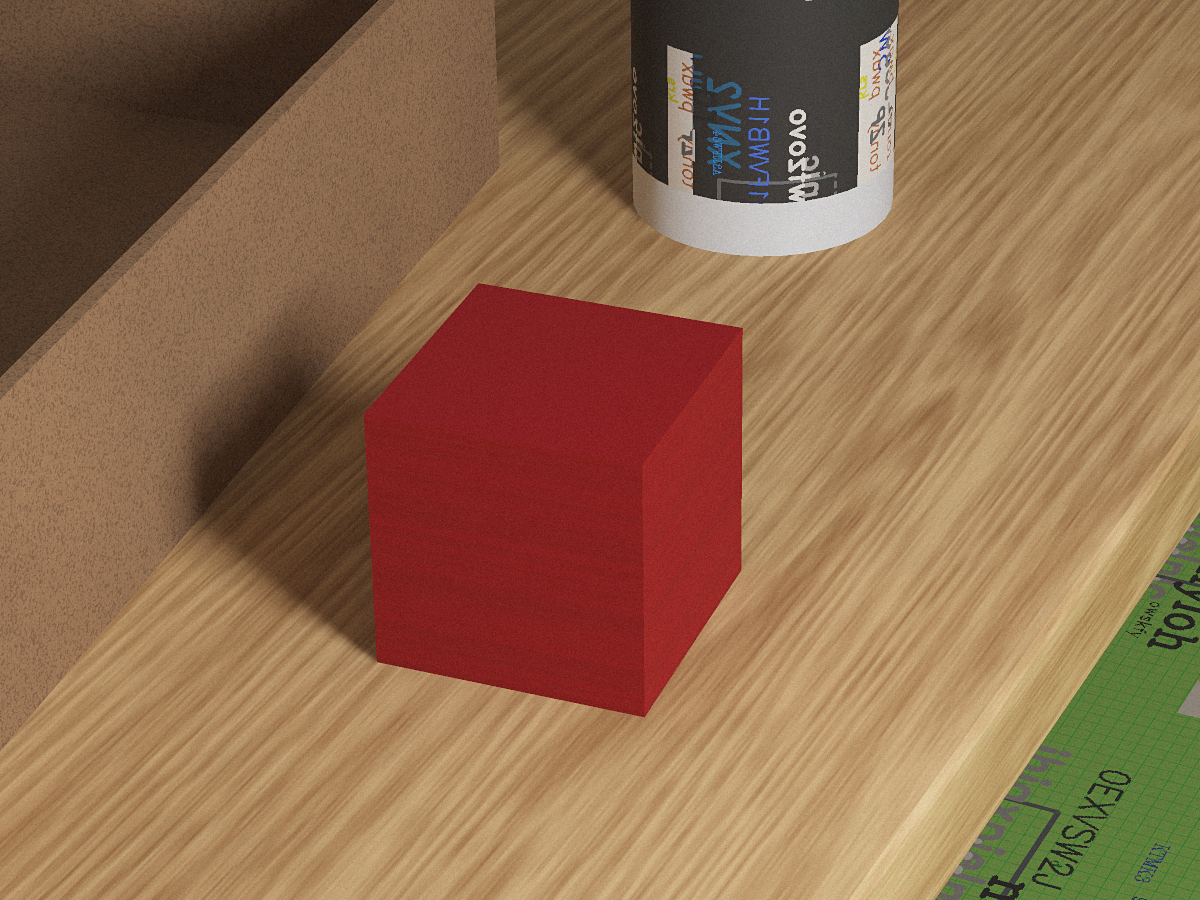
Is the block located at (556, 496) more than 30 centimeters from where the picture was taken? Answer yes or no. Yes
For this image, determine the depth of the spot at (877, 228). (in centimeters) Approximately 96.9 centimeters
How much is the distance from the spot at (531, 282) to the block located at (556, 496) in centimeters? Approximately 19.4 centimeters
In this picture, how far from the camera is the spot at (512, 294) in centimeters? Approximately 81.1 centimeters
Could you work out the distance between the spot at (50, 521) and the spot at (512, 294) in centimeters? Approximately 11.2 centimeters
